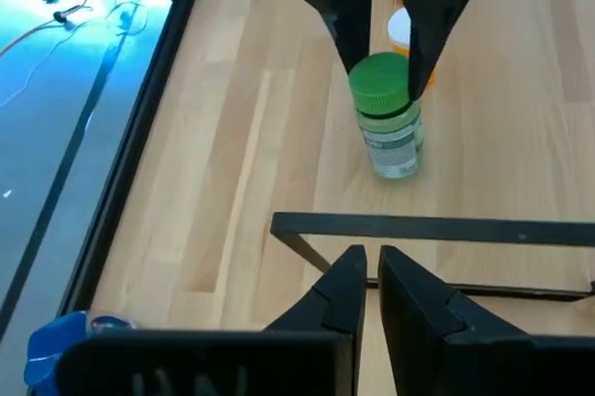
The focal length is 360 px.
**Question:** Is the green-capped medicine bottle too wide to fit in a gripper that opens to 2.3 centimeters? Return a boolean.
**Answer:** True

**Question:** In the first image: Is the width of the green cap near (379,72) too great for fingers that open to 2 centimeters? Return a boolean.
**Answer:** True

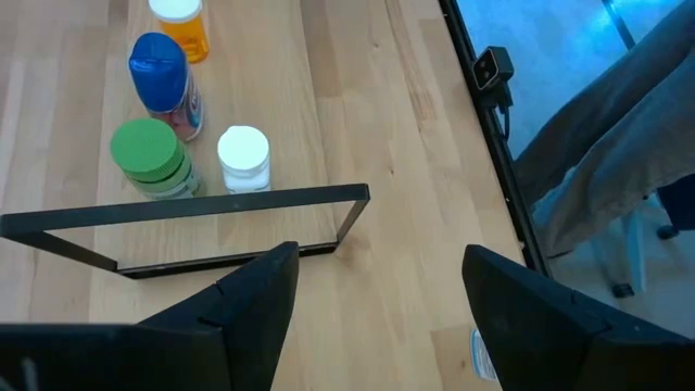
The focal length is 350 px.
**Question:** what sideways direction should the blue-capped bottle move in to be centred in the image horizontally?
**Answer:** Right

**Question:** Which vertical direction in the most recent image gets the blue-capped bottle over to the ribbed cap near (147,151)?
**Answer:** Down

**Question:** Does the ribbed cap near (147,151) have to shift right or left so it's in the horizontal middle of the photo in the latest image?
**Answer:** Right

